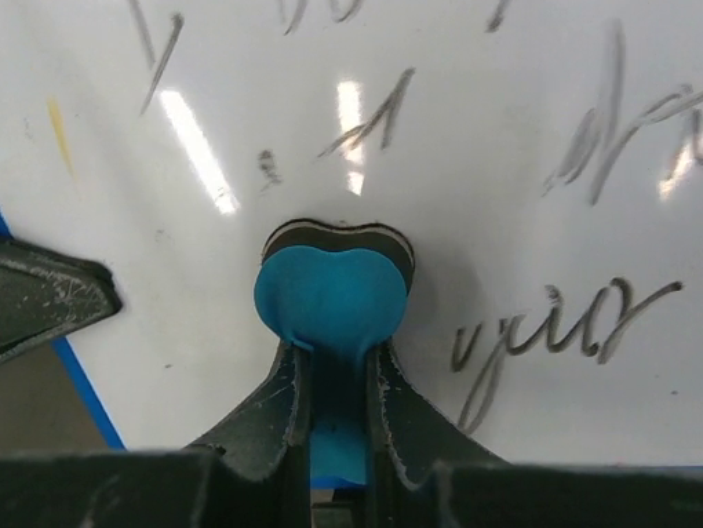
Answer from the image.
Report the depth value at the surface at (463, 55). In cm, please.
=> It's about 12.8 centimeters away.
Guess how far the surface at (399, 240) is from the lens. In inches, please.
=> It's about 5.7 inches away.
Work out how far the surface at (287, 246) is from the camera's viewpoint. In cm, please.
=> That's 13.0 centimeters.
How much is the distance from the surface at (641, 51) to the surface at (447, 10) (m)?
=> I'd say 0.045 meters.
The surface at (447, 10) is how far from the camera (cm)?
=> About 12.4 centimeters from the camera.
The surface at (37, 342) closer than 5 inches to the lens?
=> Nope.
